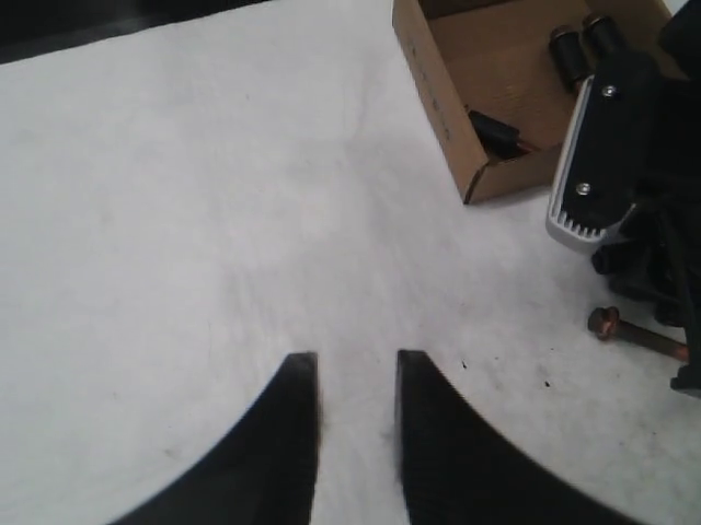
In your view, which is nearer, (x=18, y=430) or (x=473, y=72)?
(x=18, y=430)

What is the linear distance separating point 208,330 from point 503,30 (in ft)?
0.959

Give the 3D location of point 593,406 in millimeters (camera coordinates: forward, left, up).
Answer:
(301, -139, -91)

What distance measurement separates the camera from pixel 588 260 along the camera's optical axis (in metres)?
0.330

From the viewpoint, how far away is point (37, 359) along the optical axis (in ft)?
1.027

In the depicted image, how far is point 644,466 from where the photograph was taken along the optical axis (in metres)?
0.290

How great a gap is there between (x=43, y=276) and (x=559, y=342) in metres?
0.311

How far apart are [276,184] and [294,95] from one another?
0.226ft

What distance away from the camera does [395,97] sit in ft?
1.220

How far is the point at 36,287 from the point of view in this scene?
328 mm

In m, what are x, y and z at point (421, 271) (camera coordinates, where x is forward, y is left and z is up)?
(0.329, -0.048, -0.017)

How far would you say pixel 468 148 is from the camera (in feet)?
1.025

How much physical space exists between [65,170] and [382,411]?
0.837 ft

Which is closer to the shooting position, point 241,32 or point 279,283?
point 279,283

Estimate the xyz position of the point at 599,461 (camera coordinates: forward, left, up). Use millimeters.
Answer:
(291, -138, -117)

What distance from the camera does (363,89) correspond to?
14.75 inches

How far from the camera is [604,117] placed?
7.43 inches

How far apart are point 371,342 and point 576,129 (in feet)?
0.560

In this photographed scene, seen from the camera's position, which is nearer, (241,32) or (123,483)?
(123,483)

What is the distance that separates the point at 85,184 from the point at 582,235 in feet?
0.988

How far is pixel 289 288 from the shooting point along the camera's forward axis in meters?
0.326
